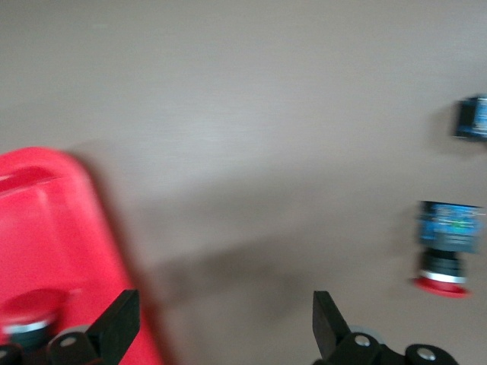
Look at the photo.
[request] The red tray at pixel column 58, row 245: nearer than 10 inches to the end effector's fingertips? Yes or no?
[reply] Yes.
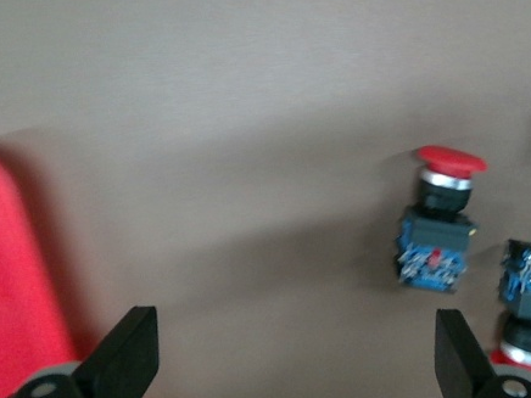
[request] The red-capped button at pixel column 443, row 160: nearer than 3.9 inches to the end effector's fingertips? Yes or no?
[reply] No.
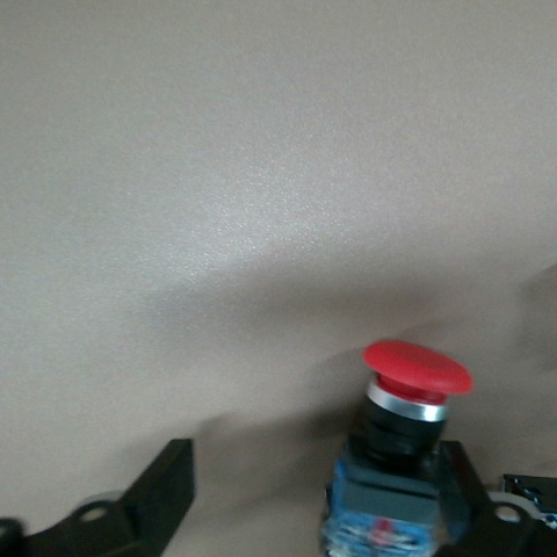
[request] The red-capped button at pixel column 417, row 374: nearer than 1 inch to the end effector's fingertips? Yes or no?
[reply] No.
